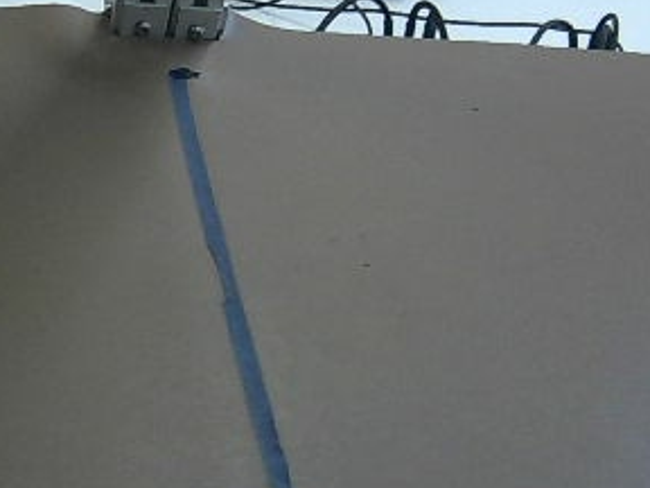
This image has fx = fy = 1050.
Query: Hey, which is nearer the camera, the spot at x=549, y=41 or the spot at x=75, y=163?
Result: the spot at x=75, y=163
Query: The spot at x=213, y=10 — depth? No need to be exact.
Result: approximately 615 millimetres
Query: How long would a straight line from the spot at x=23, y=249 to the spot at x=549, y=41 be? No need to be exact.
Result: approximately 558 millimetres
